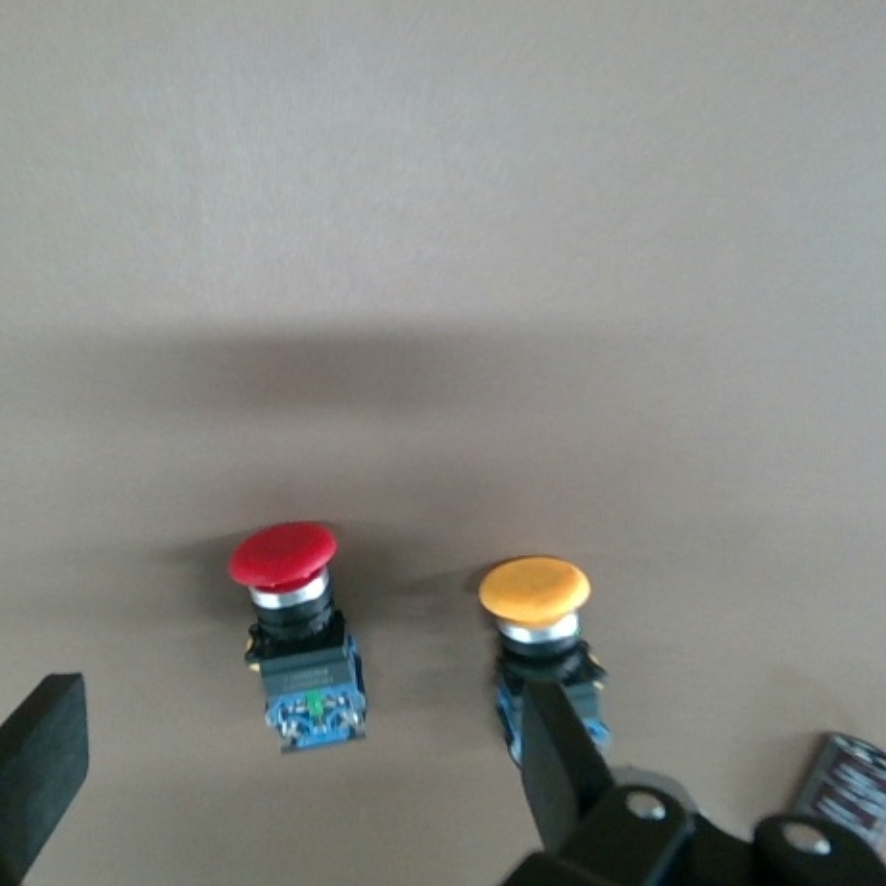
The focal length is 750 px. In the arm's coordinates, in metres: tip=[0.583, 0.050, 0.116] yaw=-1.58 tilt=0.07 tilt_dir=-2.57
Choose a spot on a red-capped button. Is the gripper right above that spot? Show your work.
Red-capped button: at (281, 558)
Spot straight below the gripper: (315, 545)
Error right in the image ≈ -0.012 m
Error up in the image ≈ -0.003 m
Image right, in the arm's axes = (cos(yaw), sin(yaw)) = (cos(-1.58), sin(-1.58)) = (-0.009, -1.000)
Image up, in the arm's axes = (-sin(yaw), cos(yaw)) = (1.000, -0.009)
Move = error right · image right + error up · image up = -0.012 · (-0.009, -1.000) + (-0.003) · (1.000, -0.009) = (-0.003, 0.012) m
Target = tip + move = (0.583, 0.050) + (-0.003, 0.012) = (0.580, 0.062) m
Length of the move = √((-0.003)² + 0.012²) = 0.012 m
Lined up (within 0.02 m)? 0.012 < 0.02, so yes
